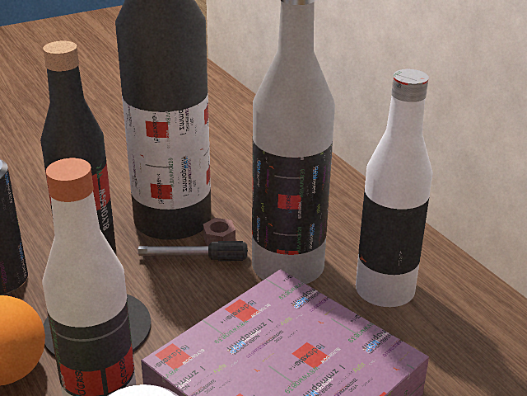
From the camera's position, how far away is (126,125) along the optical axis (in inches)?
32.19

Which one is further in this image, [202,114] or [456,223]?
[456,223]

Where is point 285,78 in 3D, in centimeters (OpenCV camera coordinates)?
(1.9, -10.4, 69.5)

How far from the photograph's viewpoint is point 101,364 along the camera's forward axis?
0.602 metres

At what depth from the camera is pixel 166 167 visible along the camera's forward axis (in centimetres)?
81.6

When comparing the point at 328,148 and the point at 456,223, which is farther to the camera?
the point at 456,223

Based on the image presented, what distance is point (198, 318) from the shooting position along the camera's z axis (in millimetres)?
760

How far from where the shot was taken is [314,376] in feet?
2.081

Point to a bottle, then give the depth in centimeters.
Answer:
[396,199], 70.9 centimeters

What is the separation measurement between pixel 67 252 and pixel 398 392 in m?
0.283

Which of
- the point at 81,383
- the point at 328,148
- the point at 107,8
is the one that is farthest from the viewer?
the point at 107,8

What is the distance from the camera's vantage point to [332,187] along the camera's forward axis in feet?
3.148

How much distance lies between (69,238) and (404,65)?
686 mm

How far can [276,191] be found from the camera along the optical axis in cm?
74.3

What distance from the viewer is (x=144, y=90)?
772 mm

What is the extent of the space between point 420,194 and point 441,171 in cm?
41.0

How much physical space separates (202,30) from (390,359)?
35.5 centimetres

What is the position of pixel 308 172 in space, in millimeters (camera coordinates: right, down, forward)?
(41, -24, 731)

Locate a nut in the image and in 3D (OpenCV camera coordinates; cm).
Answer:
[218, 230], at (-4.9, 3.6, 87.3)
